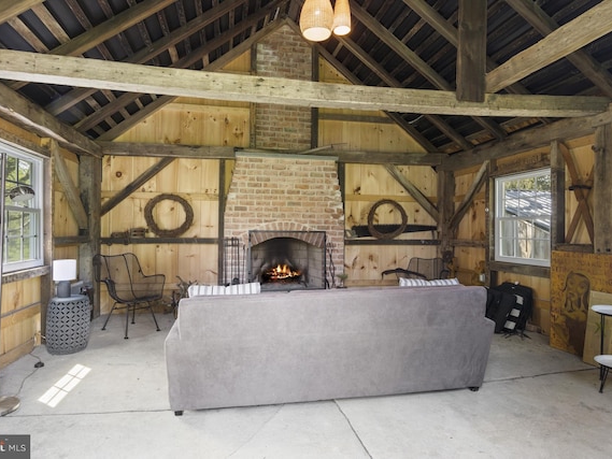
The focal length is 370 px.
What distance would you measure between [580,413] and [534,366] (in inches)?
39.6

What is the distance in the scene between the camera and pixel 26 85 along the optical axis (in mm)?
3629

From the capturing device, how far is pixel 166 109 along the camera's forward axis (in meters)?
6.04

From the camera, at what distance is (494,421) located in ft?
8.75

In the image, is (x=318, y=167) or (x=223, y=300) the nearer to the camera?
(x=223, y=300)

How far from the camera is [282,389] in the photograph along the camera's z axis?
280cm

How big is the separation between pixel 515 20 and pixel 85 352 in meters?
5.82

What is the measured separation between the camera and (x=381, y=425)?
260 cm

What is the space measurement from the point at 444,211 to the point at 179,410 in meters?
5.69

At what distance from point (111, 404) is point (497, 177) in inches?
226

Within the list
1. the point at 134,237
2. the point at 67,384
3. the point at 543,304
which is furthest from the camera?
the point at 134,237

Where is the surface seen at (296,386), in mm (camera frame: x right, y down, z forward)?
(-75, 1201, 2825)

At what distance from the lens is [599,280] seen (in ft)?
12.9

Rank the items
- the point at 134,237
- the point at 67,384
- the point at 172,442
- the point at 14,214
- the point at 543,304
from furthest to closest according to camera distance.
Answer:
the point at 134,237 → the point at 543,304 → the point at 14,214 → the point at 67,384 → the point at 172,442

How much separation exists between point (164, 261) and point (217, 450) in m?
4.25

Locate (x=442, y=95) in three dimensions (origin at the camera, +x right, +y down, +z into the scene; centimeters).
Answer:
(137, -135, 373)

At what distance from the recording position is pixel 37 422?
8.37 feet

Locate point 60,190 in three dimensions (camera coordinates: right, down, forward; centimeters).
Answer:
(-328, -52, 488)

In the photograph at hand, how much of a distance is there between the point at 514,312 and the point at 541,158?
206cm

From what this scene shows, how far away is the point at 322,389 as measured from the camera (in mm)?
2868

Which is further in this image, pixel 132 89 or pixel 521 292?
pixel 521 292

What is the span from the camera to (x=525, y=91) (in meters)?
4.58

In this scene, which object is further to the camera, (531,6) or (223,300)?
(531,6)
